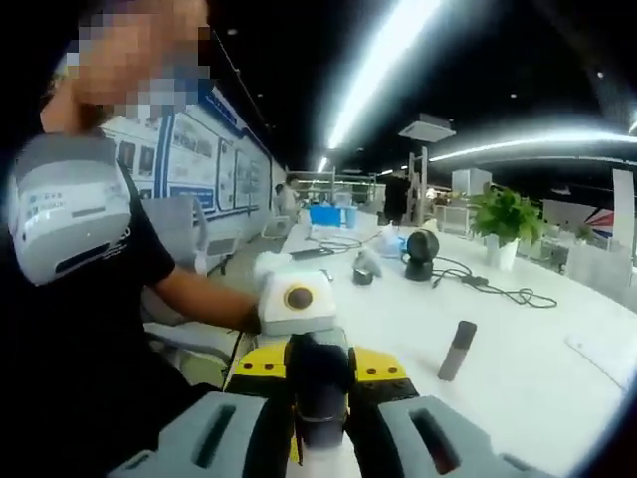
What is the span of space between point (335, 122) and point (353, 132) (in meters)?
0.701

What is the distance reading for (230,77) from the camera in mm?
1937

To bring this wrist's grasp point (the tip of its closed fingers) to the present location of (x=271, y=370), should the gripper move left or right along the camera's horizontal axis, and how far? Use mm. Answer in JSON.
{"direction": "left", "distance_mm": 35}

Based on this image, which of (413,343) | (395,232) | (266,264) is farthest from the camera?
(395,232)

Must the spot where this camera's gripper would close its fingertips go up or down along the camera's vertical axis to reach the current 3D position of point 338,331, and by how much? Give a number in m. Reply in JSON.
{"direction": "down", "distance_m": 0.033}

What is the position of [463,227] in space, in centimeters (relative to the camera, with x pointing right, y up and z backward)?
(225.2, 29.5, -298.8)

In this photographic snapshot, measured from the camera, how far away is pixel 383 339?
302mm

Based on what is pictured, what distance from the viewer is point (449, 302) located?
41.2cm

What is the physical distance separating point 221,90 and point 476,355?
3.340 m

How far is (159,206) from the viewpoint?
0.937 meters

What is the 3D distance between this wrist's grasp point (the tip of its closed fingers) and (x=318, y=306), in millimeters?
67

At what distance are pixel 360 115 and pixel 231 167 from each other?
2573 mm

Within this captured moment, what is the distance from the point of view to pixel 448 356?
199 millimetres

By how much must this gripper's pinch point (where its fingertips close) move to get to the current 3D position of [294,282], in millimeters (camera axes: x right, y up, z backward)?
(-42, 22, -55)

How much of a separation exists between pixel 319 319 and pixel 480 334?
307 millimetres

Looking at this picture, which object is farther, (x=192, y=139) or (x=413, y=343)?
(x=192, y=139)

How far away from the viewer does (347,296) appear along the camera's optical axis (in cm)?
45.3

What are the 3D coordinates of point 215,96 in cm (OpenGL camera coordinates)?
(-145.6, 192.2, -190.3)

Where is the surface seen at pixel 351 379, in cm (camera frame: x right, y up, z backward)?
(1.1, -6.3, -8.3)

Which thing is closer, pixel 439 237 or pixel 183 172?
pixel 439 237

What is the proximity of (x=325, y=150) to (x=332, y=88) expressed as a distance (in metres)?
2.916

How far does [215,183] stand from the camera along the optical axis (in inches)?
96.00

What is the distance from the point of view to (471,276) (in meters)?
0.518

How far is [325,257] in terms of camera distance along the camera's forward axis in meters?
0.755

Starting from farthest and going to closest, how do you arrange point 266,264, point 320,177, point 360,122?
point 320,177, point 360,122, point 266,264

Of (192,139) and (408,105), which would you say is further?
(408,105)

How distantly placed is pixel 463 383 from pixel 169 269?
505mm
